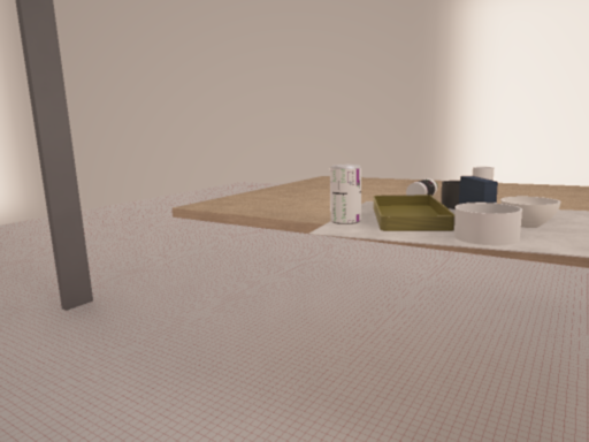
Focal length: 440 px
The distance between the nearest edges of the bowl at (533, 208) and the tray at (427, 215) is 10 cm.
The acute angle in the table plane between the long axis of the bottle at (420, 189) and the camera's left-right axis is 55°.
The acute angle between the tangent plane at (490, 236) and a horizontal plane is 89°.
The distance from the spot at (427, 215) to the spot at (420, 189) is 21 cm.
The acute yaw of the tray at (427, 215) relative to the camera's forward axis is 7°.
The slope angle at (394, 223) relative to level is 90°.
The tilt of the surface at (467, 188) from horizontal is 90°.
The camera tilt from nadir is 78°.
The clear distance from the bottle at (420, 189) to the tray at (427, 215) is 6 cm.
